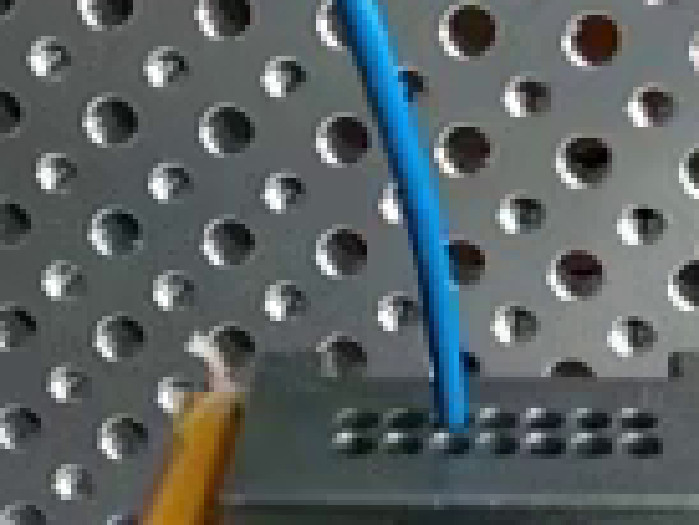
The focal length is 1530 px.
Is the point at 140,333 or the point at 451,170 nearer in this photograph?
the point at 451,170

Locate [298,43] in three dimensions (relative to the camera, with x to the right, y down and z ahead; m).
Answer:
(-0.008, -0.036, 0.251)

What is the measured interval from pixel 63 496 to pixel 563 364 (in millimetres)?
98

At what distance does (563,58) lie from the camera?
243 mm

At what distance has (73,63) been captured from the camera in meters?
0.261

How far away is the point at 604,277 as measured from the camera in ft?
0.836

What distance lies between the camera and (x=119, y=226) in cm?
27.4

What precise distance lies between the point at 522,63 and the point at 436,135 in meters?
0.019

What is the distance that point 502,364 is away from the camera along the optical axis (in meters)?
0.264

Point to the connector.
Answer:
(497, 471)

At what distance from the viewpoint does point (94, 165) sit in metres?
0.267

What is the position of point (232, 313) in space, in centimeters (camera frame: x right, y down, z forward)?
(-2.0, 0.9, 27.2)

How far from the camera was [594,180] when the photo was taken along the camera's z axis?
25.2cm

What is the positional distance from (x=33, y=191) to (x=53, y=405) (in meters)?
0.041

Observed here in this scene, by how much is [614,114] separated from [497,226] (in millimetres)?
28

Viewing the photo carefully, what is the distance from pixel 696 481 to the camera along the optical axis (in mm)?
111
